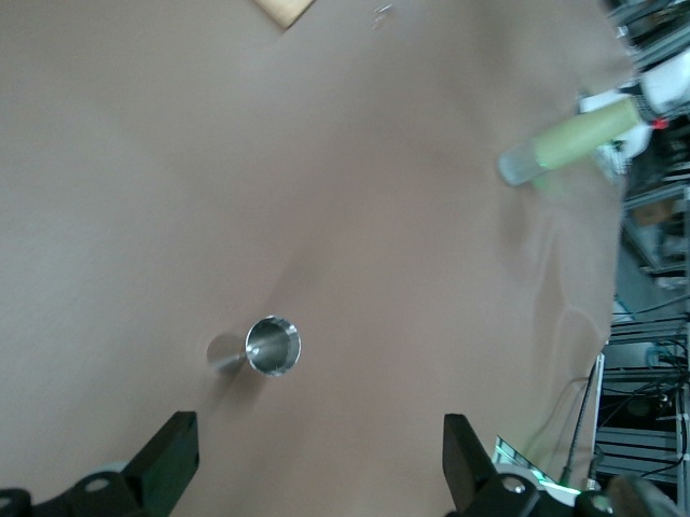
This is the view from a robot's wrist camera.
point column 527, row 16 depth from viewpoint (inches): 41.8
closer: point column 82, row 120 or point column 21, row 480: point column 21, row 480
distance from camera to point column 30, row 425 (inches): 12.7
